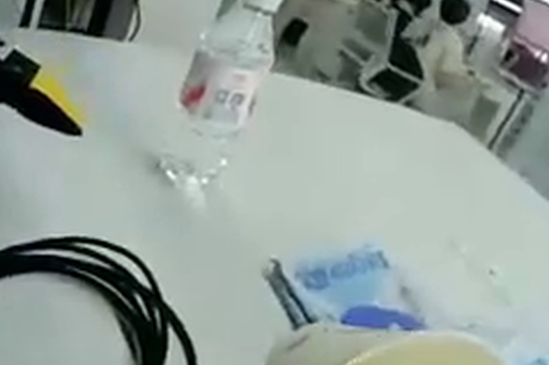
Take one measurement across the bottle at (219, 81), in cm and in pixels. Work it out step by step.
Actual span ≈ 5.6 cm
Edges: (188, 69), (257, 96)
Span in the image = sqrt((257 - 188)^2 + (96 - 69)^2) = 74 px
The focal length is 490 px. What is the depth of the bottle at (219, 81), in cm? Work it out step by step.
Distance from the camera = focal length * actual span / span in the image = 490 * 5.6 / 74 = 37.1 cm
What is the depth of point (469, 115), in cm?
351.1
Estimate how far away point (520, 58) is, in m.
3.399
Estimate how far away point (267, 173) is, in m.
0.485
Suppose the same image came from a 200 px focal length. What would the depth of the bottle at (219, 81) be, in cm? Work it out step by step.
Distance from the camera = focal length * actual span / span in the image = 200 * 5.6 / 74 = 15.1 cm
